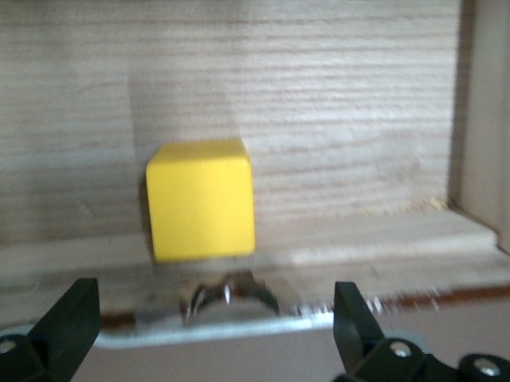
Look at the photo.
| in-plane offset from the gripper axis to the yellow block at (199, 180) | left: 1.1 centimeters, up: 4.1 centimeters |
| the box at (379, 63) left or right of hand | right |
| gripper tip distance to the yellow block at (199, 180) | 5.0 centimeters |
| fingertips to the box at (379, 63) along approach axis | 8.0 centimeters |
